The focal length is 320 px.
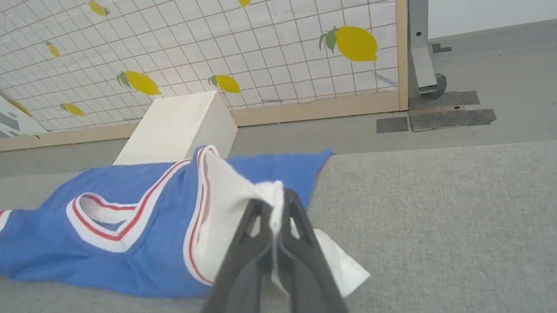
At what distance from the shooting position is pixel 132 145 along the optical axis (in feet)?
2.645

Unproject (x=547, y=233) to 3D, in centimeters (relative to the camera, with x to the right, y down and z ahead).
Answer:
(16.7, 4.7, 19.8)

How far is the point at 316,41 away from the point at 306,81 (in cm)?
10.9

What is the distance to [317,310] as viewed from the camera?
0.213ft

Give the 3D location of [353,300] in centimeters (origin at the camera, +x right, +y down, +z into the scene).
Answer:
(4.7, 9.0, 19.8)

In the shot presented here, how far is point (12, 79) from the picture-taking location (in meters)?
0.971

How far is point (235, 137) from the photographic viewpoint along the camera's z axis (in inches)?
36.89

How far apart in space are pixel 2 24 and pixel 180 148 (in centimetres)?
61.6

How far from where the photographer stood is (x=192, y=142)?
73.3 cm

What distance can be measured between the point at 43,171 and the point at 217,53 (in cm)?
88.2

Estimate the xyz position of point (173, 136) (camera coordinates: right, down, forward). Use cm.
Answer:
(-25.3, -4.8, 77.0)

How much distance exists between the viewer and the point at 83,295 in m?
0.259

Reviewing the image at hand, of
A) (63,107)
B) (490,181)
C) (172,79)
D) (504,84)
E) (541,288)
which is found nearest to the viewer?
(541,288)

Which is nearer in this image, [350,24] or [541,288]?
[541,288]

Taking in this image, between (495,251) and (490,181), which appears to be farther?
(490,181)

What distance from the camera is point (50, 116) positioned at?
1.084 metres

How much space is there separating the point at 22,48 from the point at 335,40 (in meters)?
0.860

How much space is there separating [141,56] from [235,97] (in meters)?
0.262

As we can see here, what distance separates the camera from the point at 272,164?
32.0 centimetres

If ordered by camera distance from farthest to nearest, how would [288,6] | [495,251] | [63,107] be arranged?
[63,107] → [288,6] → [495,251]

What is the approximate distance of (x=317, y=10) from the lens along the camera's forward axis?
64.8cm

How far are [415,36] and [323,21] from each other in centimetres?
29.1

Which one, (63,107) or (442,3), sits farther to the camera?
(63,107)
